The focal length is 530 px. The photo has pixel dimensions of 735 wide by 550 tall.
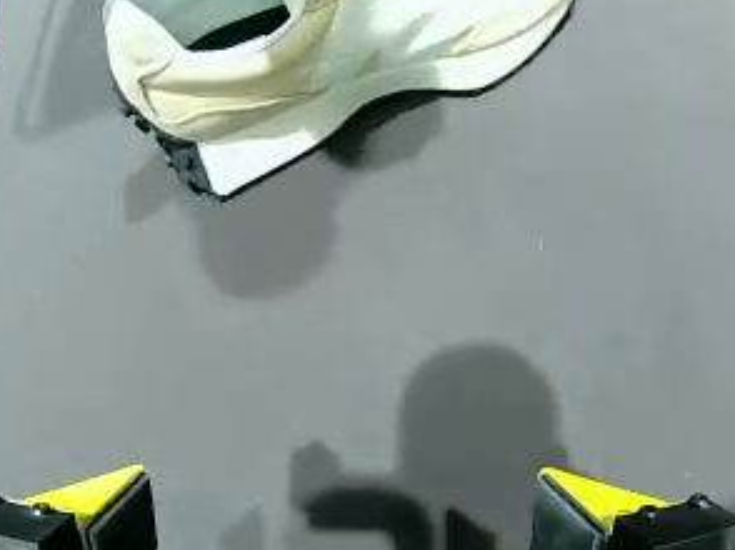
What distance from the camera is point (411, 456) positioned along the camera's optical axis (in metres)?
0.23

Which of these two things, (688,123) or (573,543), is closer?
(573,543)

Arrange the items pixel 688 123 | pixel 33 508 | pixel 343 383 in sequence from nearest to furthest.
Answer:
pixel 33 508 → pixel 343 383 → pixel 688 123

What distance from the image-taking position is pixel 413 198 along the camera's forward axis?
274mm

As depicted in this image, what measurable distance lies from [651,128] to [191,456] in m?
0.31

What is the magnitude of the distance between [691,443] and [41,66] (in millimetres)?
510

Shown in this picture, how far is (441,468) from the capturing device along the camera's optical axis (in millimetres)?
232

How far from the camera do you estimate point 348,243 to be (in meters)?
0.27

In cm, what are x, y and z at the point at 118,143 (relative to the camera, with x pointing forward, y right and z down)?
(30.7, -16.0, -8.5)

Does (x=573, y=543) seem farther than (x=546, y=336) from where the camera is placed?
No

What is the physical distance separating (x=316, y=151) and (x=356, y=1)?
0.293 ft

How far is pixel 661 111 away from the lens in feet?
0.91

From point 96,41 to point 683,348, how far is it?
0.44 meters

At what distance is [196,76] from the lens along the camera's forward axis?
8.62 inches

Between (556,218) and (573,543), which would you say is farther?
(556,218)

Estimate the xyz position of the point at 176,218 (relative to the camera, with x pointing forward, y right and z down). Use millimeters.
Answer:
(285, -108, -32)

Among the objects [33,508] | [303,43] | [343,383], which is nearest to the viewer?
[33,508]

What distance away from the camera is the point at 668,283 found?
9.68 inches

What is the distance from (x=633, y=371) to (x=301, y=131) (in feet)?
0.70

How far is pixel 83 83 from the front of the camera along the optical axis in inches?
12.94

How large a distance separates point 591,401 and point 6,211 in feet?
1.25

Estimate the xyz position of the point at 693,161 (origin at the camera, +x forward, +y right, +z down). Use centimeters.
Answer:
(26.5, 19.2, -6.8)

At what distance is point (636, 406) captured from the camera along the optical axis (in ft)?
0.76
